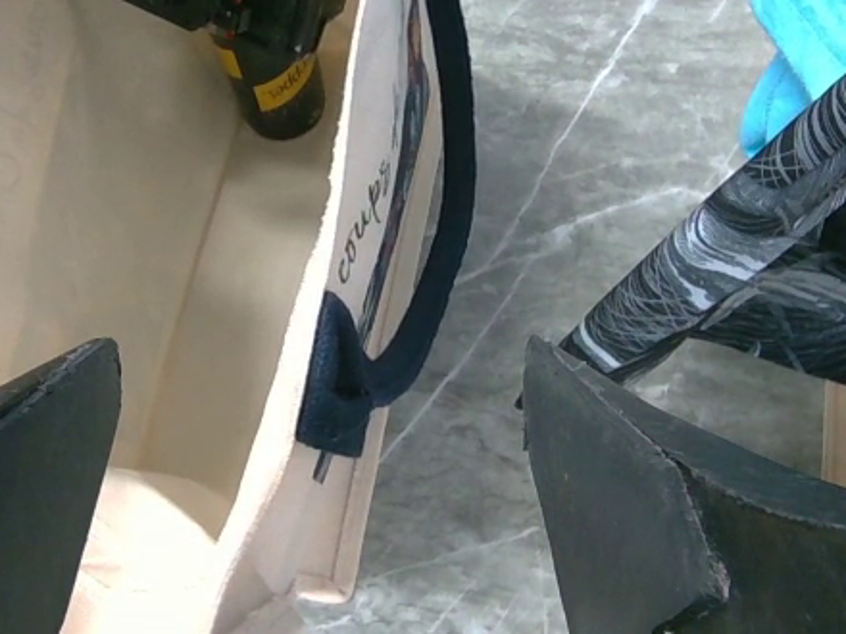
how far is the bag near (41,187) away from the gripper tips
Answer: 21.2 cm
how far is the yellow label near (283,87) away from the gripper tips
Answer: 31.9 cm
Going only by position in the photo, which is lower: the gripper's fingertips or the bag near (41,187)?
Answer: the gripper's fingertips
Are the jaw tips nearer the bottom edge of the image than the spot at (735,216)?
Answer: yes
